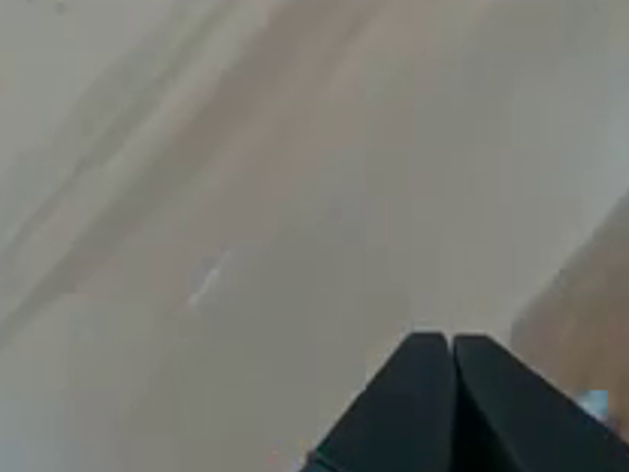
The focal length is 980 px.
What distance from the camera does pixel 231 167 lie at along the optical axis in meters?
0.181

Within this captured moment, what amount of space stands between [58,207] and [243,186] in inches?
1.32

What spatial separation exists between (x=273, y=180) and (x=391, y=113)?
25 millimetres

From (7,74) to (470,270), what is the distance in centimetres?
9.2

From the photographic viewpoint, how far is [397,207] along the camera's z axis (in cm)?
18.0

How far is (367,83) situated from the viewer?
7.17 inches

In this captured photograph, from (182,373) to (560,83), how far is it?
8.8cm

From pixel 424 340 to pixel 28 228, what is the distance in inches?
3.92

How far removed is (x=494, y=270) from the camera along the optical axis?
0.179 m

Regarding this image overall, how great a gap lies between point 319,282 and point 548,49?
0.202 feet

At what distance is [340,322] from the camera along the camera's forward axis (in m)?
0.178

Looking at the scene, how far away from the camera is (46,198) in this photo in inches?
7.14

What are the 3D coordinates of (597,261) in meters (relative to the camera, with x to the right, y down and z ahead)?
(0.052, 0.005, 0.178)

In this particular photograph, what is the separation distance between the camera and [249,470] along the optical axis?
17.6 centimetres

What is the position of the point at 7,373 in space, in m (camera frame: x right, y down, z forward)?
(-0.054, 0.024, 0.179)

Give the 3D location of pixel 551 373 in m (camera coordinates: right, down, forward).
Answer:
(0.043, 0.025, 0.177)

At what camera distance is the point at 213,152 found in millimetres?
182

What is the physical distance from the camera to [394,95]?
0.597ft
